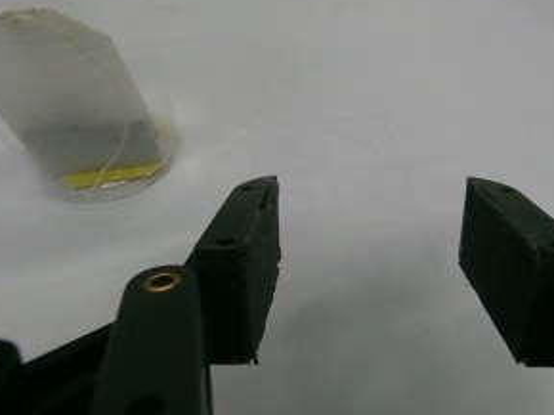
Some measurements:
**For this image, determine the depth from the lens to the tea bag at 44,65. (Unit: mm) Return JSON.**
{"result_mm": 106}

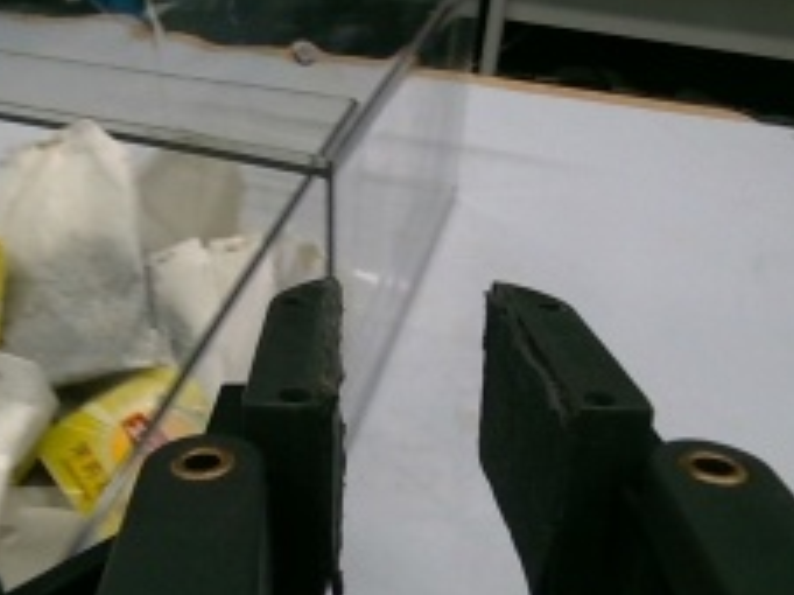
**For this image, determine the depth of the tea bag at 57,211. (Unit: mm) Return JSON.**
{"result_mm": 164}

